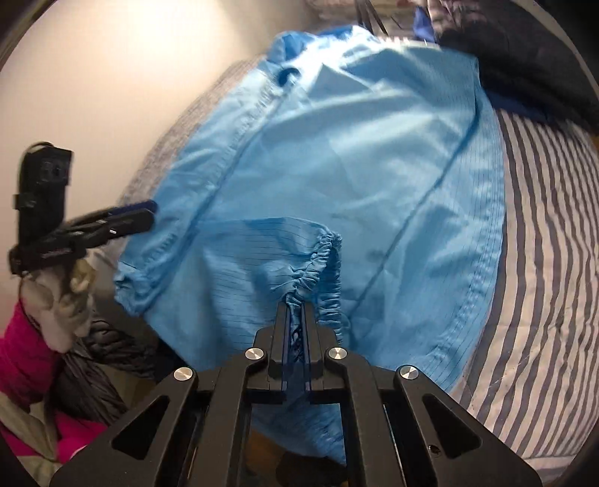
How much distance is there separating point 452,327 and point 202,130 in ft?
1.58

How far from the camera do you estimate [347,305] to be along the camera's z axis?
0.17m

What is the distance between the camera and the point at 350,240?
0.20 meters

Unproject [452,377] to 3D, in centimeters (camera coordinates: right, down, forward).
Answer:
(11.0, 9.0, 11.9)

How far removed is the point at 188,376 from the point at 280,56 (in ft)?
2.17

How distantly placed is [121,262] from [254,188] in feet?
0.81

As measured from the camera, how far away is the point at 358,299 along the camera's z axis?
17.5cm

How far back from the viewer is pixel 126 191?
49.6 centimetres

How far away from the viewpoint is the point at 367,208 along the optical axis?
212 mm

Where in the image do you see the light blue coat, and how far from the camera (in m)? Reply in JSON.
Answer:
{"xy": [336, 150], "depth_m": 0.260}

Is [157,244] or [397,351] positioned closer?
[397,351]

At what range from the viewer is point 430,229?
174mm

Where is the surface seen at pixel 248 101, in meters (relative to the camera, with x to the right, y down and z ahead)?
(-0.093, -0.286, 0.377)

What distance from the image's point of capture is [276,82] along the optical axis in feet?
1.24

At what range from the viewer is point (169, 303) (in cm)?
25.0

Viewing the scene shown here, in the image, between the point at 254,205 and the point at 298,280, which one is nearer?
the point at 298,280

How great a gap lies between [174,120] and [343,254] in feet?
2.22

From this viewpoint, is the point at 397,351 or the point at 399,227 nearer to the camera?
the point at 397,351
